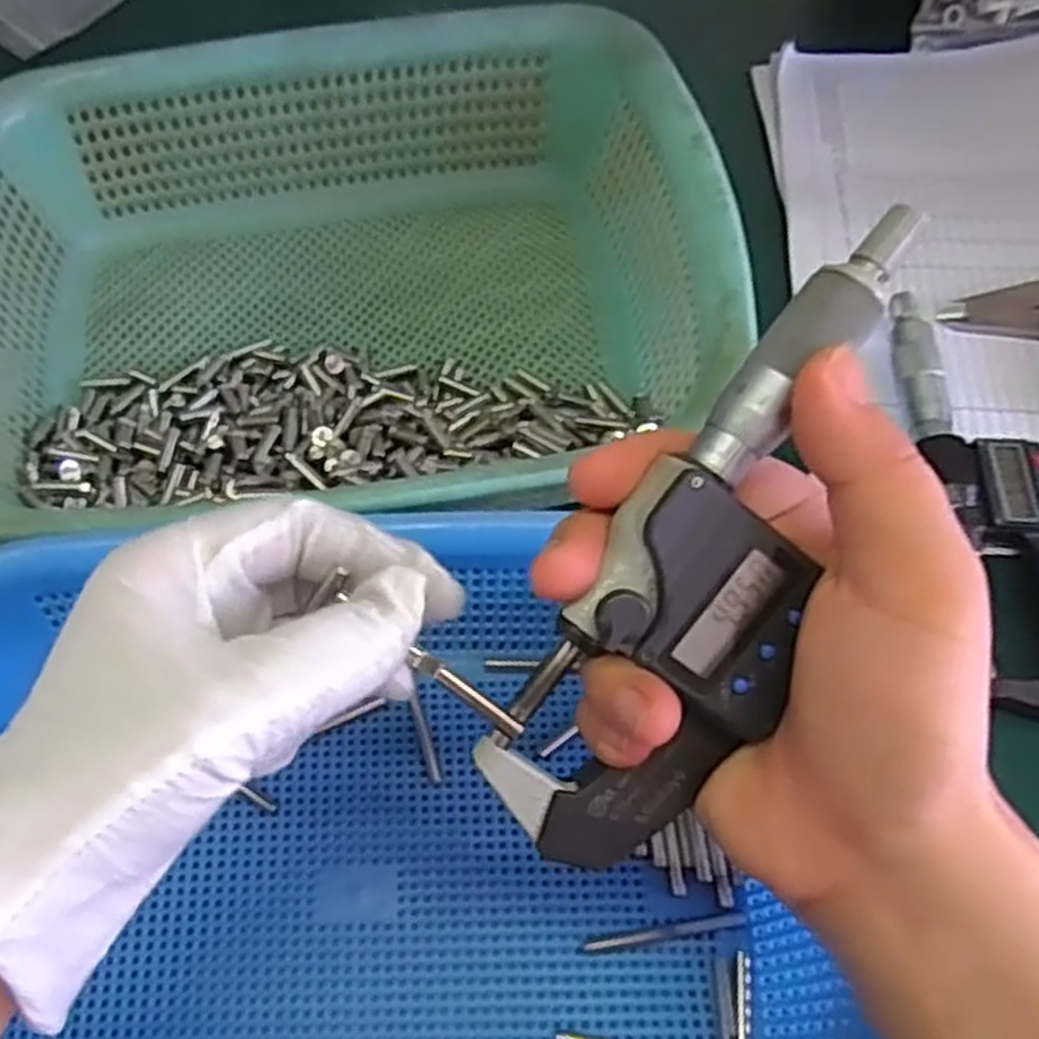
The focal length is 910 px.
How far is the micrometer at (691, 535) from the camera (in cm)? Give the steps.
Opposite edges: (918, 212), (540, 855)
True size: about 16.6 cm
Size in pixels = sqrt((918 - 540)^2 + (855 - 212)^2) = 746 px
Distance = focal length * true size / size in pixels = 910 * 16.6 / 746 = 20.2 cm
